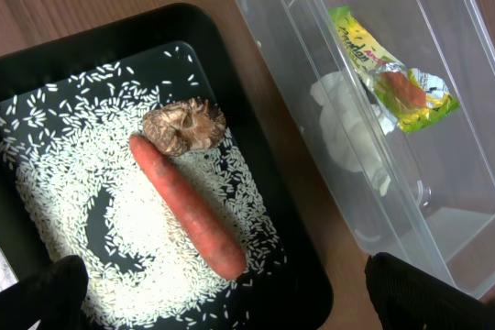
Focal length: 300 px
### how far forward along the gripper's pointing direction is the snack wrapper at pixel column 412, row 92 relative to the finger tips
Approximately 0.161 m.

### Tell me the up/down offset of the snack wrapper at pixel column 412, row 92 relative to the end effector's line of sight in the wrist image.
A correction of 0.023 m up.

### Along the tool's pointing axis, how far past the tip is the carrot at pixel column 218, row 247?
I'd say 0.103 m.

### If the gripper were to line up with the snack wrapper at pixel column 412, row 92, would it shift left or right?
Right.

### How far to the left or right of where the gripper is pointing is the carrot at pixel column 218, row 247?
Best guess: 0.006 m left.

